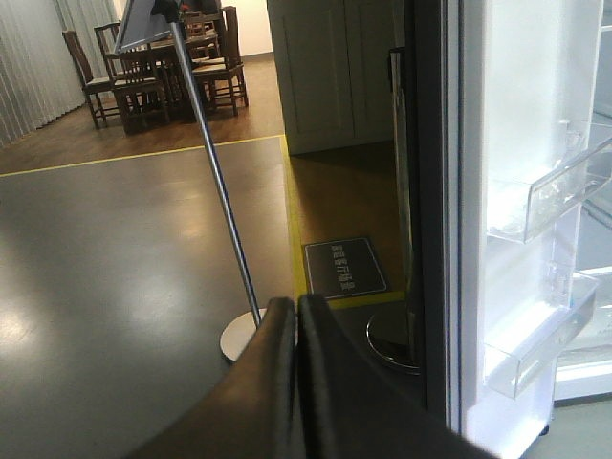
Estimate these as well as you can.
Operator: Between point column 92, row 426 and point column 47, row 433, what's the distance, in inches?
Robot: 5.2 in
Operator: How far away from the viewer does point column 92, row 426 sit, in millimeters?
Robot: 1331 mm
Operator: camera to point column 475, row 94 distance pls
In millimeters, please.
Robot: 561 mm
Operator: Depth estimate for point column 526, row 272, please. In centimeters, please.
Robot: 80.2 cm
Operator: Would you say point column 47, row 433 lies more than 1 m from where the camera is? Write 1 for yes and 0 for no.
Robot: 1
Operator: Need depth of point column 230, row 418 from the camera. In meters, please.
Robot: 0.067 m
